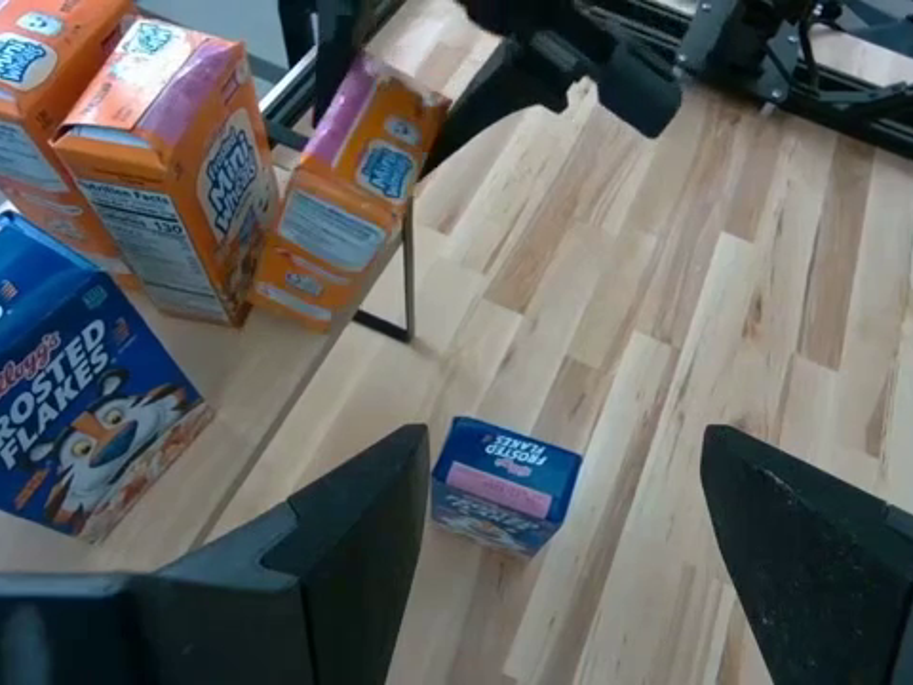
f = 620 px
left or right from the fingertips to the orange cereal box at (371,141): Left
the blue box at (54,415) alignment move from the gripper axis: 164 millimeters left, 35 millimeters down
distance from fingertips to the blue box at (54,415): 188 millimeters
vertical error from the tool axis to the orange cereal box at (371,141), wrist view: 49 millimeters up
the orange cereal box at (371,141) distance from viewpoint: 243 millimeters
